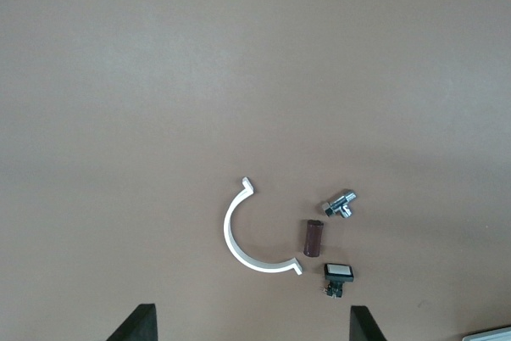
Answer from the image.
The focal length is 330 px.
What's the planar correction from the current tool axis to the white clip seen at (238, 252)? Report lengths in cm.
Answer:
Left: 5.5 cm, down: 7.2 cm.
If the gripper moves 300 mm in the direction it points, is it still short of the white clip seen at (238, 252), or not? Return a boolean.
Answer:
True
